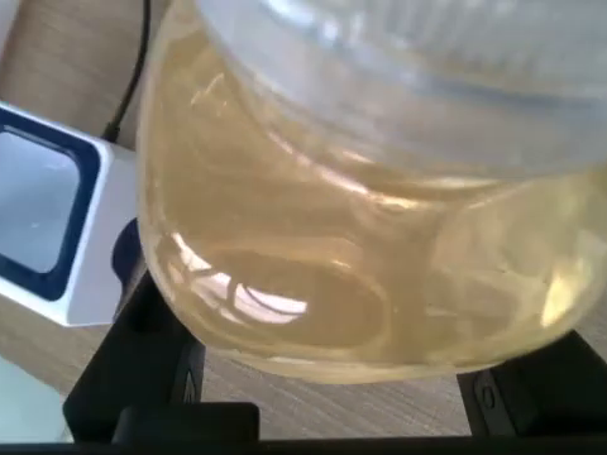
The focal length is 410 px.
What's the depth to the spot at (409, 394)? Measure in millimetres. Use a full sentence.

The z-distance from the camera to the spot at (409, 394) is 237 millimetres.

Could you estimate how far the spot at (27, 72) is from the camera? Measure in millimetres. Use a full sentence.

The camera sees the spot at (27, 72) at a depth of 291 millimetres.

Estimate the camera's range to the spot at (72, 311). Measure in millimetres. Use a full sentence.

The spot at (72, 311) appears at a camera distance of 211 millimetres.

